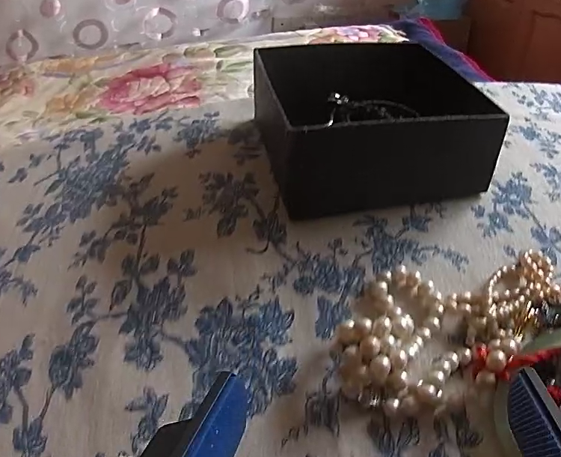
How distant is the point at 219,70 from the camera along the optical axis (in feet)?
3.801

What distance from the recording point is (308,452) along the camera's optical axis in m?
0.154

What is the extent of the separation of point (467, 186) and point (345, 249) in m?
0.089

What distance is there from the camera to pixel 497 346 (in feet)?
0.544

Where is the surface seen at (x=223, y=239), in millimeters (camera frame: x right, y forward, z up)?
(-30, 243, -5)

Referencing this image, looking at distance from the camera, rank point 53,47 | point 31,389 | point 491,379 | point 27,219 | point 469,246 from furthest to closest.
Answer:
point 53,47, point 27,219, point 469,246, point 31,389, point 491,379

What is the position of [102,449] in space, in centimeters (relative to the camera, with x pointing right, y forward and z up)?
(-7.4, 15.7, -8.3)

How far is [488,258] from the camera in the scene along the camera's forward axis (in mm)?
225

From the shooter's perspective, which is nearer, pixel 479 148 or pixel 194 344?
pixel 194 344

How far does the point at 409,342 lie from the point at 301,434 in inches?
2.23

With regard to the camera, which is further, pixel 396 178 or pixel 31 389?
pixel 396 178

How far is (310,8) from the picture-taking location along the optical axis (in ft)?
6.528

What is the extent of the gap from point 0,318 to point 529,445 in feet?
0.783

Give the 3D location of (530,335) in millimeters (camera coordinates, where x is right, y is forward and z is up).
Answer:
(113, 184, -49)

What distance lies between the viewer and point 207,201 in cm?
26.8

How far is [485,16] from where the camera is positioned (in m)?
1.651

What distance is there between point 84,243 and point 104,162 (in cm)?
8.3

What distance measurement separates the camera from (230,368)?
184mm

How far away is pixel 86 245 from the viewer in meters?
0.244

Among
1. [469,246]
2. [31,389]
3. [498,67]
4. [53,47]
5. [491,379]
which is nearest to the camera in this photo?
[491,379]

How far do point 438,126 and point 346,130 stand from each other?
0.050 meters

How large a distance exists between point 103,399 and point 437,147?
204 millimetres

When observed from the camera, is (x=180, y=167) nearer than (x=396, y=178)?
No
